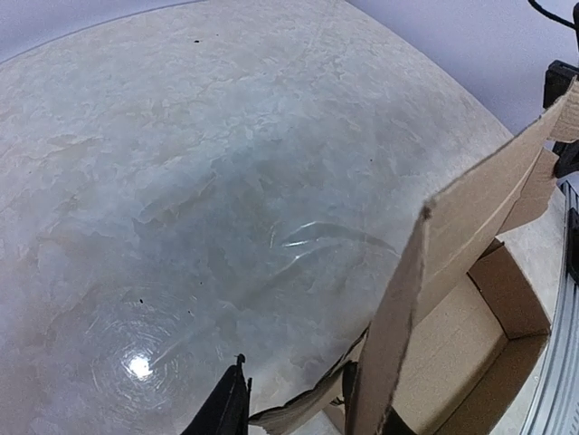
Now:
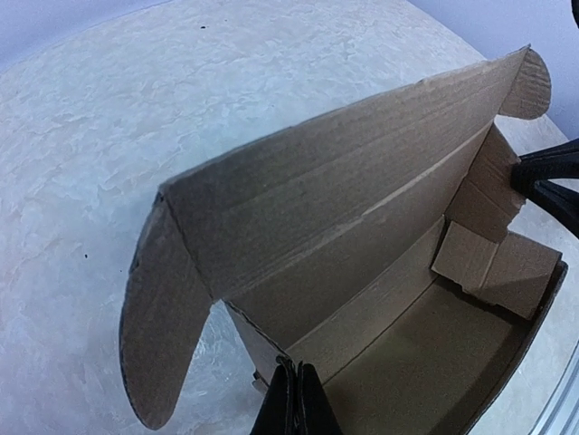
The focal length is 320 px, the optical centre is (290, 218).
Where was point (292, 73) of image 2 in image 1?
[298, 94]
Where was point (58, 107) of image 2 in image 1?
[53, 126]
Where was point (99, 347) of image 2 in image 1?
[187, 398]
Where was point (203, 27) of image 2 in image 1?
[196, 41]
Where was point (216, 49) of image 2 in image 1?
[218, 66]
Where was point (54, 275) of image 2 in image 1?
[105, 329]
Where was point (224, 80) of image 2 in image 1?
[237, 99]
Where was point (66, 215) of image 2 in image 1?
[101, 255]
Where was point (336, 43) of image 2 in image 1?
[326, 63]
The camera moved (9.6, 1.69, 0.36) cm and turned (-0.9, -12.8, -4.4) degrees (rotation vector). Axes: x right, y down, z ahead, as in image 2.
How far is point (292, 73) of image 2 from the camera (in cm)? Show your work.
In image 1: (298, 94)
Lens distortion: too large to triangulate
Depth ≈ 33.5 cm
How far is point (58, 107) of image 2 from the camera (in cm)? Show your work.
In image 1: (53, 126)
Lens distortion: too large to triangulate
Depth ≈ 27.1 cm
